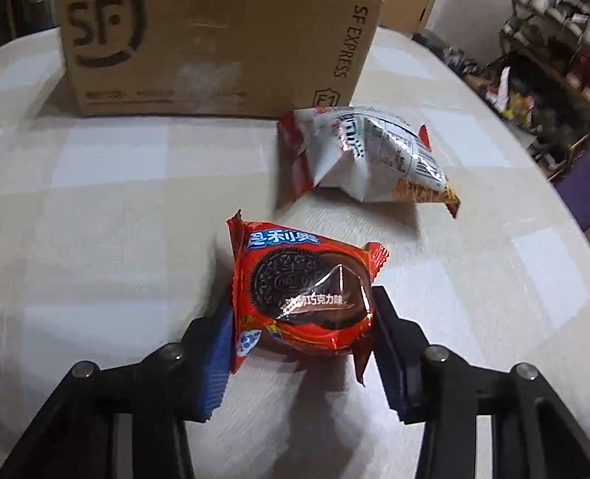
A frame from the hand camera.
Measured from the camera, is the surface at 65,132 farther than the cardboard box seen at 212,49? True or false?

true

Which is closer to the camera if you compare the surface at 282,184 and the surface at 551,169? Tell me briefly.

The surface at 282,184, I think.

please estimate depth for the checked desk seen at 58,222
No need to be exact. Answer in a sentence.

The camera is 5 inches from the checked desk seen at 58,222.

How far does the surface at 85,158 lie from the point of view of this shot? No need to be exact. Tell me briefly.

Around 6 inches.

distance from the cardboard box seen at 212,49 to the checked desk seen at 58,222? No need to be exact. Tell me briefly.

About 5 inches, straight-line.

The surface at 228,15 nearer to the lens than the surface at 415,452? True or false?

false

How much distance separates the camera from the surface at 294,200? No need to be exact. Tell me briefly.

Approximately 6 inches.

